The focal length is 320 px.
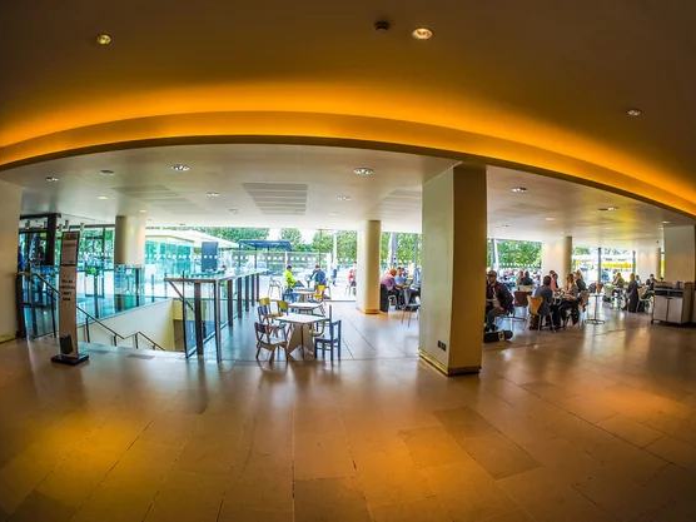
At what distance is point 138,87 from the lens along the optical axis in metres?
3.13

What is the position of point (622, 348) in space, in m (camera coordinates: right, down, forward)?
(5.22, 1.67, 6.08)

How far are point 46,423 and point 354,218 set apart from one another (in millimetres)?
7369

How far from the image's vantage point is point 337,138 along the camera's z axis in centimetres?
351

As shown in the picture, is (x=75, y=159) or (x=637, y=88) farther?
(x=75, y=159)

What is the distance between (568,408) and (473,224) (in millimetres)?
2399

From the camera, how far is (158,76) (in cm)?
295

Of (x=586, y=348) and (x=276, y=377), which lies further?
(x=586, y=348)

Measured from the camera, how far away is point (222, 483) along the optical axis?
223cm

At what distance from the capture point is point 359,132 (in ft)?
11.9

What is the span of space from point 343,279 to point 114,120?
17507 mm

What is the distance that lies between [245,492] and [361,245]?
8.64 m

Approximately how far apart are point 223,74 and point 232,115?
0.72 meters

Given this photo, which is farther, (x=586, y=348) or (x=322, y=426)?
(x=586, y=348)

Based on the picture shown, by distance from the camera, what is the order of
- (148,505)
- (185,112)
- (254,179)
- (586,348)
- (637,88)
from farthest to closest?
(586,348) → (254,179) → (185,112) → (637,88) → (148,505)

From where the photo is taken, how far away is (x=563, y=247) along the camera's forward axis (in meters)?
14.7

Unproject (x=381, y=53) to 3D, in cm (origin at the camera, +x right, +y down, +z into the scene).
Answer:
(26, -162, 251)

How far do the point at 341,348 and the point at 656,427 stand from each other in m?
4.06

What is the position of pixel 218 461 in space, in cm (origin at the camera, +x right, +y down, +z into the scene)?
(-99, 153, 247)

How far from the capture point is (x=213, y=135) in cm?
355

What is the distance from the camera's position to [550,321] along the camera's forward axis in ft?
26.0

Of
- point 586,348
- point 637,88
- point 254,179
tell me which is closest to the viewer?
point 637,88

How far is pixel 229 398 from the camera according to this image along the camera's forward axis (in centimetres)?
357
